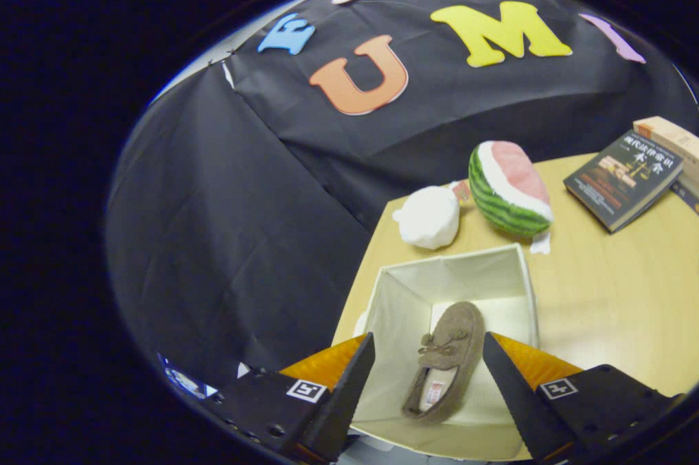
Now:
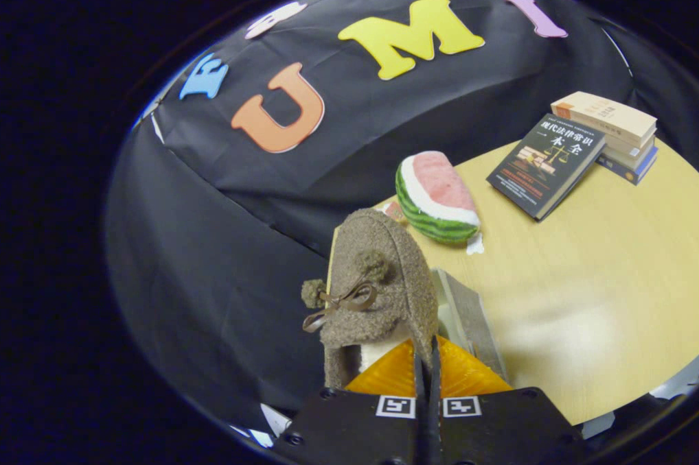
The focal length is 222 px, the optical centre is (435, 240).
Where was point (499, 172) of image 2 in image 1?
[578, 176]
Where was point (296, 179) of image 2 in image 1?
[362, 144]
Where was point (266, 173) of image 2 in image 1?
[331, 132]
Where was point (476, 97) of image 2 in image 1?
[563, 100]
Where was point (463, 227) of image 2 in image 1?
[537, 219]
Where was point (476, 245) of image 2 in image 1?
[543, 244]
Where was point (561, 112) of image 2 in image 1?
[642, 131]
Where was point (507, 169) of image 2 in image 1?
[586, 174]
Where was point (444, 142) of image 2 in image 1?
[521, 138]
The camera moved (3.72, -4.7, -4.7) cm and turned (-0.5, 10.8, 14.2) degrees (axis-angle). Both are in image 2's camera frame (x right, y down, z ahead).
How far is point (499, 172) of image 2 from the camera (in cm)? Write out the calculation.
Match in image 1: (578, 176)
Lens distortion: too large to triangulate
Depth by eye ≈ 49.2 cm
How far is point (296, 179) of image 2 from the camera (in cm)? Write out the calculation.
Match in image 1: (362, 144)
Lens distortion: too large to triangulate
Depth by eye ≈ 64.5 cm
